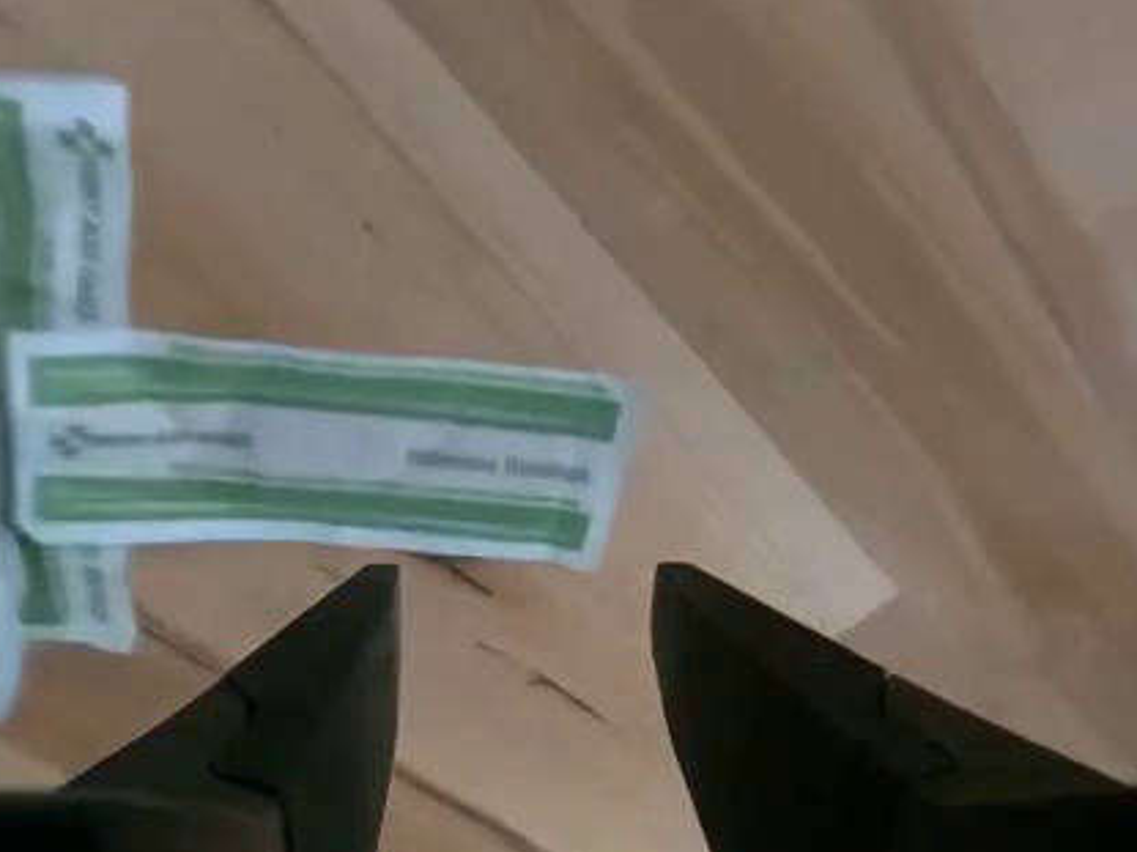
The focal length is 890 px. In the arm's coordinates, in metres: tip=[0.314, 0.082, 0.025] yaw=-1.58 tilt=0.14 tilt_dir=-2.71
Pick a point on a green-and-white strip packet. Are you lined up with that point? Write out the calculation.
Green-and-white strip packet: pixel (316, 445)
Spot straight below the gripper: (507, 458)
Error right in the image ≈ -0.029 m
Error up in the image ≈ 0.005 m
Image right, in the arm's axes = (cos(yaw), sin(yaw)) = (cos(-1.58), sin(-1.58)) = (-0.009, -1.000)
Image up, in the arm's axes = (-sin(yaw), cos(yaw)) = (1.000, -0.009)
Move = error right × image right + error up × image up = -0.029 × (-0.009, -1.000) + 0.005 × (1.000, -0.009) = (0.005, 0.029) m
New position = tip + move = (0.314, 0.082) + (0.005, 0.029) = (0.319, 0.111) m
Length of the move = √(0.005² + 0.029²) = 0.029 m
Lined up (within 0.02 m)? 0.029 ≥ 0.02, so no
